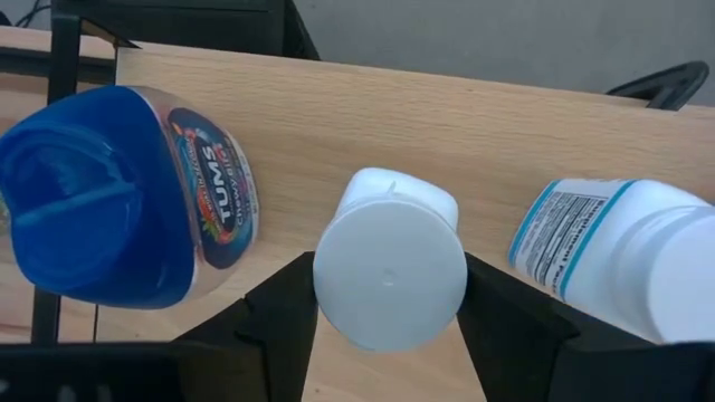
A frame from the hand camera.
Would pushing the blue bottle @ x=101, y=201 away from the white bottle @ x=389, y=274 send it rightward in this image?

No.

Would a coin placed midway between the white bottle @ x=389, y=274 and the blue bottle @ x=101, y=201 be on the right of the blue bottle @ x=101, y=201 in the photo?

Yes.

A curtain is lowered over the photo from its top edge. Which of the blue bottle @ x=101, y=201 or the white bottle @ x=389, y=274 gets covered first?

The blue bottle.

